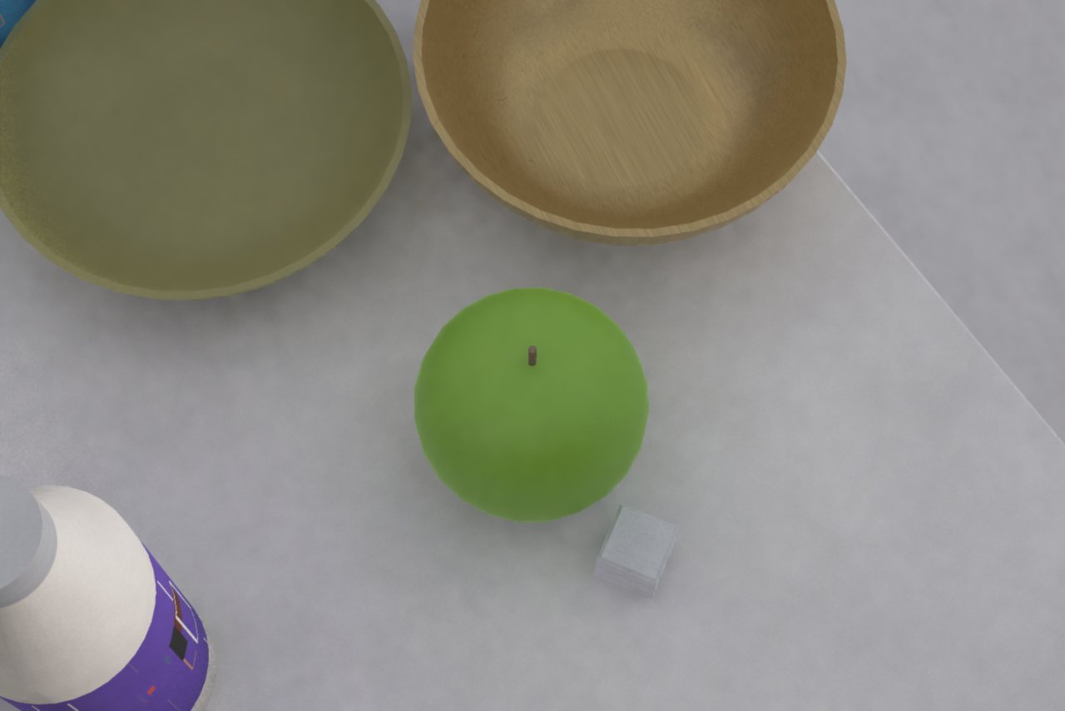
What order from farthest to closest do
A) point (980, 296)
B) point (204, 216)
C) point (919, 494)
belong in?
point (980, 296)
point (204, 216)
point (919, 494)

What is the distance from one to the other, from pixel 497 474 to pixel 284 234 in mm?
143

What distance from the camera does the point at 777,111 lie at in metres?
0.575

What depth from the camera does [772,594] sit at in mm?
522

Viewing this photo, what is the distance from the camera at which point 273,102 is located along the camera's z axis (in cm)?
59.1

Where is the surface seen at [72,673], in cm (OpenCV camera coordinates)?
(-11.8, 8.1, 39.8)

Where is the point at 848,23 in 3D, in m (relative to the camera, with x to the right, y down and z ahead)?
(0.188, -0.197, 0.924)

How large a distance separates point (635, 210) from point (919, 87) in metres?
0.382

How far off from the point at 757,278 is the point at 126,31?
0.840 feet

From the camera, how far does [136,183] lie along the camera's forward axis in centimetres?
57.7

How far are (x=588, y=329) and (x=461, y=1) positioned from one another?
156 millimetres

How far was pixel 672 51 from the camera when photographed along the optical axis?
60.1cm

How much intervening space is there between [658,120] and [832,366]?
0.380 feet

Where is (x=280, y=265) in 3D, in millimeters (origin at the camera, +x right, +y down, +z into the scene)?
(-89, -32, 547)

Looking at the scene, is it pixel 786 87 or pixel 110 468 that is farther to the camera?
pixel 786 87

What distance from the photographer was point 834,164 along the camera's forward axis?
103.3 centimetres

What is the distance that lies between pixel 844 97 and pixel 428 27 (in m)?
0.483

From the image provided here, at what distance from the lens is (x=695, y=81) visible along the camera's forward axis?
1.956ft

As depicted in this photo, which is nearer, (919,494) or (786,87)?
(919,494)

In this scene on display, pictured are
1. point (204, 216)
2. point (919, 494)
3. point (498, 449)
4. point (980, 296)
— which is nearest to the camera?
point (498, 449)

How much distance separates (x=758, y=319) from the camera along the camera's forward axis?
1.843 ft

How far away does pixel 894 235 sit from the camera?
1012 millimetres

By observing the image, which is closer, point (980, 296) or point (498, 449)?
point (498, 449)
